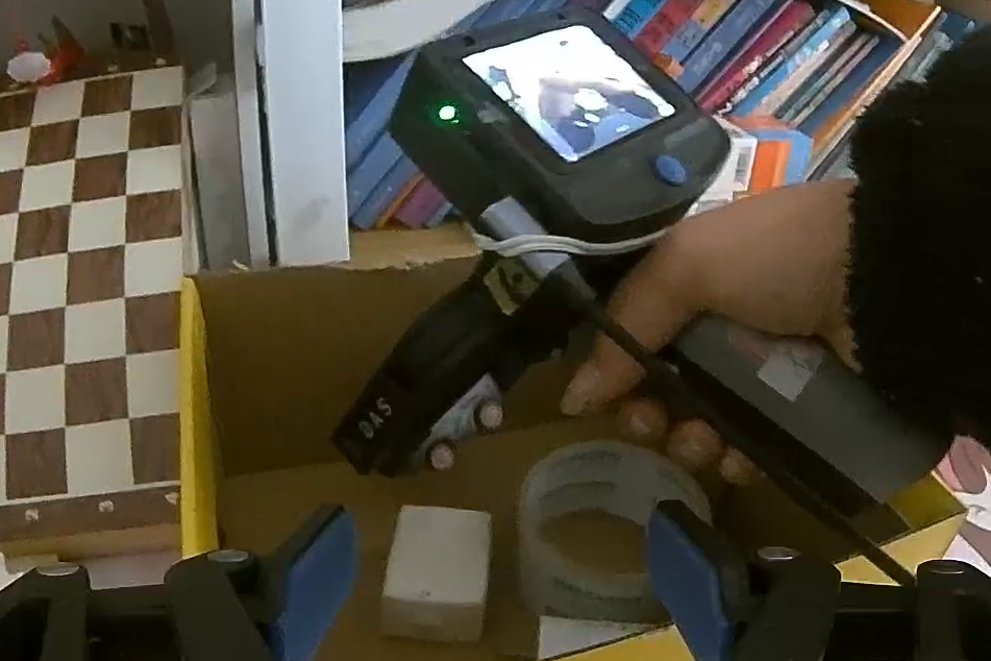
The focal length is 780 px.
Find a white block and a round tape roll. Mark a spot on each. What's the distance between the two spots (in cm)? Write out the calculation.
White block: pixel (440, 549), depth ≈ 30.7 cm
Round tape roll: pixel (619, 479), depth ≈ 35.2 cm
Offset in the image plane ≈ 8.2 cm
Depth offset = 35.2 - 30.7 = 4.5 cm
Distance = sqrt(offset in the image plane^2 + depth offset^2) = sqrt(8.2^2 + 4.5^2) = 9.4 cm
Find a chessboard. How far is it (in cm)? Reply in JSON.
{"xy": [46, 361], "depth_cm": 31.4}
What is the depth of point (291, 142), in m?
0.380
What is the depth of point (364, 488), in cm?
37.8
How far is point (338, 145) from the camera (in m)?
0.390
